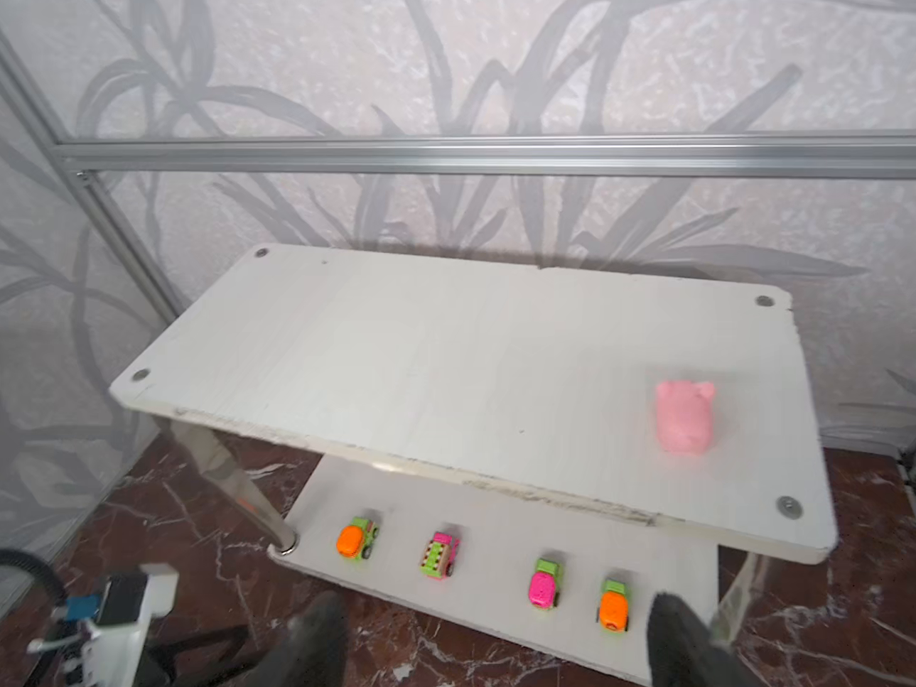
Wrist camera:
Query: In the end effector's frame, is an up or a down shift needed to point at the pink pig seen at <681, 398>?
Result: In the gripper's own frame, pointing straight at the pink pig seen at <681, 398> requires the gripper to move down.
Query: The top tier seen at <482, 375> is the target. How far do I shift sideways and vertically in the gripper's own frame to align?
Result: The sideways and vertical offset from the gripper's axis to the top tier seen at <482, 375> is 2 mm to the left and 87 mm down.
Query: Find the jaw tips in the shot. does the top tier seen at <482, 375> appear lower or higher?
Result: The top tier seen at <482, 375> is higher in the shot.
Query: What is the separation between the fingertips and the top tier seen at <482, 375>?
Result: About 250 mm from the top tier seen at <482, 375>.
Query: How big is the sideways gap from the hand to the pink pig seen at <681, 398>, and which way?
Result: 113 mm to the right to line up with the pink pig seen at <681, 398>.
